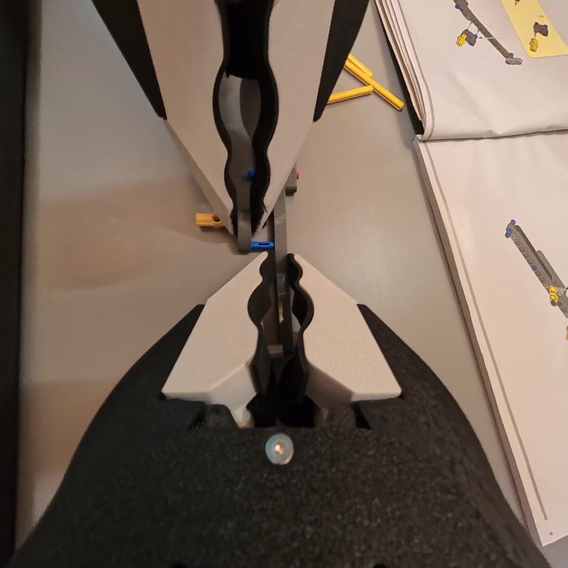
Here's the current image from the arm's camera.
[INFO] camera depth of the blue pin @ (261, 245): 0.147 m.
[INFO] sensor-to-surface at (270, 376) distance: 0.140 m.
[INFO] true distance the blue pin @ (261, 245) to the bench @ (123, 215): 0.085 m.
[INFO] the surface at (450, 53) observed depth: 0.192 m.
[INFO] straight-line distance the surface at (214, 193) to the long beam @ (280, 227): 0.046 m.
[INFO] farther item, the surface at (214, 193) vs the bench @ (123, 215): The bench @ (123, 215).
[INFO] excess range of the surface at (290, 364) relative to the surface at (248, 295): 0.042 m.
